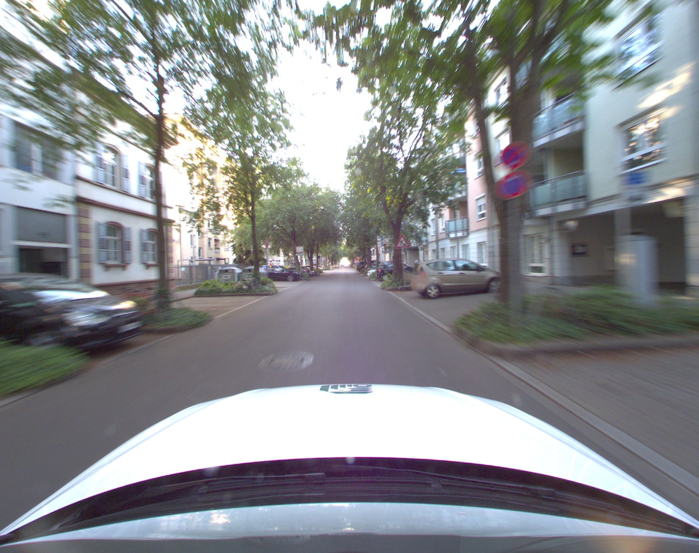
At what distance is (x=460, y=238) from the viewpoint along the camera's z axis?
978 inches

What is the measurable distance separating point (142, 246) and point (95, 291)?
1134 centimetres

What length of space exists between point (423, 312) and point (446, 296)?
394 centimetres

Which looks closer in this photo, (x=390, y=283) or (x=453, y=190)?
(x=453, y=190)

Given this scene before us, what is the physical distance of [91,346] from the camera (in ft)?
18.5

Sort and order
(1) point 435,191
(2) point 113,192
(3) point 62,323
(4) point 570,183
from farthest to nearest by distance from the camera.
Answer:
(1) point 435,191 → (2) point 113,192 → (4) point 570,183 → (3) point 62,323

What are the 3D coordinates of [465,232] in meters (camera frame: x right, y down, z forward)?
(8.28, -3.14, 22.89)

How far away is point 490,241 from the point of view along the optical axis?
1978 centimetres

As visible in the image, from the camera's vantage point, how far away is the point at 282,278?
32392 mm

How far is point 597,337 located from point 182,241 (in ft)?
132

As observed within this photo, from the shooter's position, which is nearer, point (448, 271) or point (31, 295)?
point (31, 295)

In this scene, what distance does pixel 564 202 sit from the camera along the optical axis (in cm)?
1235

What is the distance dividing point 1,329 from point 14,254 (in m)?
6.98

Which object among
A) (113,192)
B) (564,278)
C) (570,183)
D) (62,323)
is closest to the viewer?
(62,323)

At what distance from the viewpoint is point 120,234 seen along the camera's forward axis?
50.1 feet

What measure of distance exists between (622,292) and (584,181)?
7.15 metres

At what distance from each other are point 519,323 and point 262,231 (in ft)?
85.6

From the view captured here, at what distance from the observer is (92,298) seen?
6.61m

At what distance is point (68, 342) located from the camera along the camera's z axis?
561 cm

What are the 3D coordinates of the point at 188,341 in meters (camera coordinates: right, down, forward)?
(-3.62, 1.43, 7.13)

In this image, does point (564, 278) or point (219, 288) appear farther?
point (219, 288)

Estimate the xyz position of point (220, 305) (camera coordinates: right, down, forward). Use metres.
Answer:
(-5.74, 1.24, 14.06)

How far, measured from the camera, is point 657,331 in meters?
5.46
